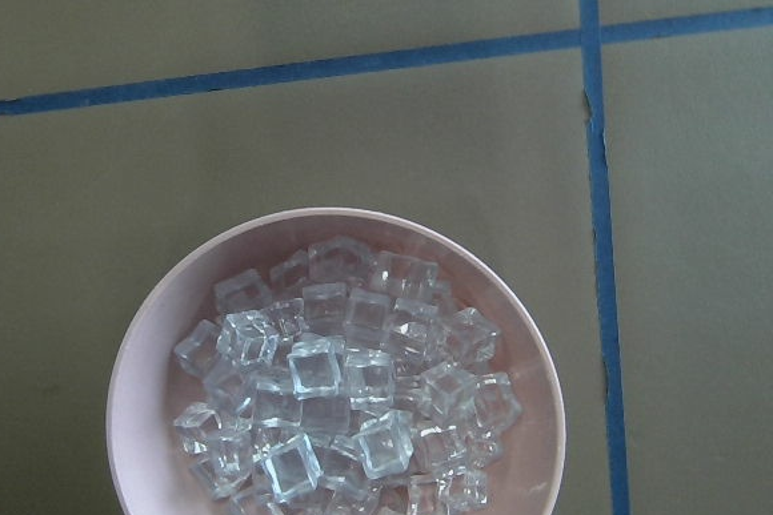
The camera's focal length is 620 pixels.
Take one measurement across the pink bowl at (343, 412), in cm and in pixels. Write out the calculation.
Real span ≈ 20.1 cm
Opposite edges: (107, 412), (563, 412)
Span in the image = 563 - 107 = 456 px
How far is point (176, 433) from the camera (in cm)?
32.5
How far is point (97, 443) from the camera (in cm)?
38.2
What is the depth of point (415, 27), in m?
0.347
